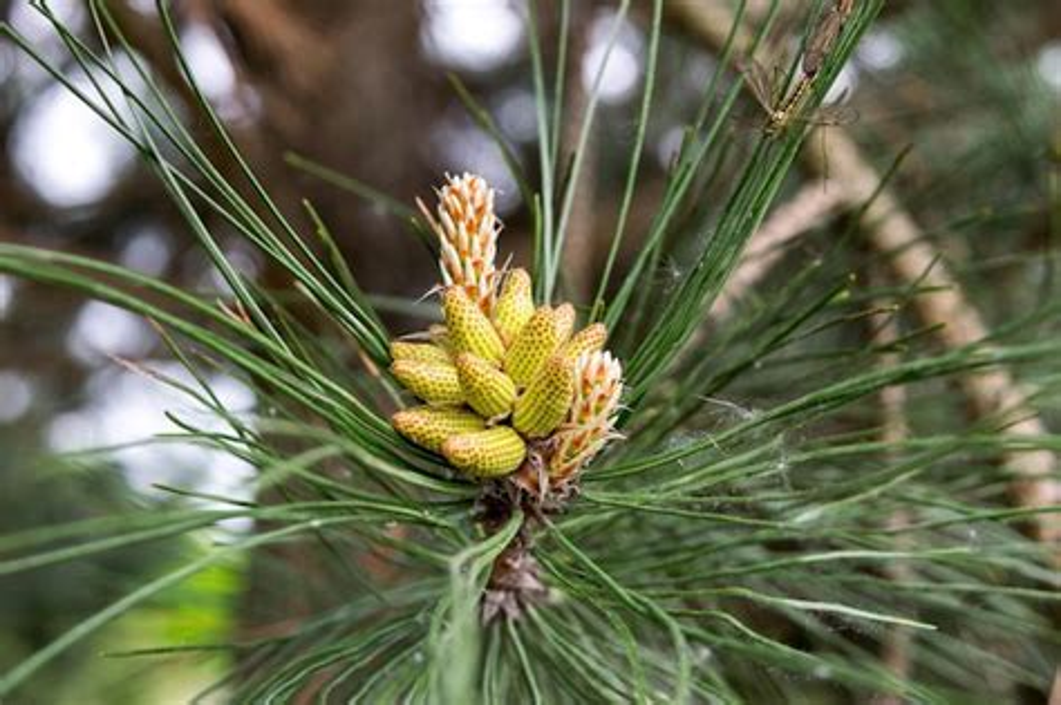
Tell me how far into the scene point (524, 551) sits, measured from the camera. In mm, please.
approx. 349 mm
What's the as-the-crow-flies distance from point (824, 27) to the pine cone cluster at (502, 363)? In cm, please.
approx. 8.1 cm
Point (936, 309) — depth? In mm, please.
approx. 450 mm
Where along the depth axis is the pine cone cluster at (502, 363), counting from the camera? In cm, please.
approx. 32.6 cm
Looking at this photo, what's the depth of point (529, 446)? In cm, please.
approx. 32.5 cm
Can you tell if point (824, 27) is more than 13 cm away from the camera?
yes
